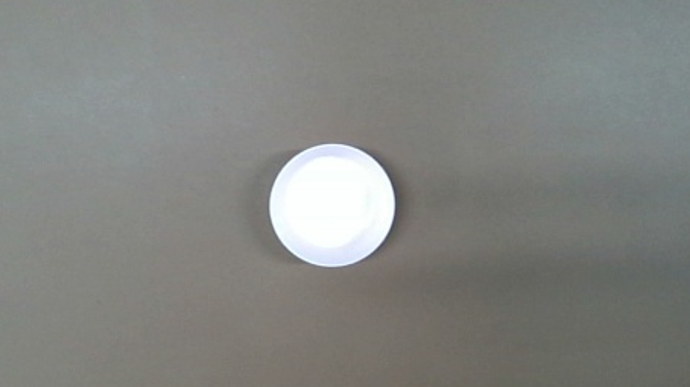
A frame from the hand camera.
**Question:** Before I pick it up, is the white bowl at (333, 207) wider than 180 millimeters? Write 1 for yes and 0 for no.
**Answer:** 0

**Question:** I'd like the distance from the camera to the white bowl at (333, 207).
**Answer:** Around 607 millimeters.

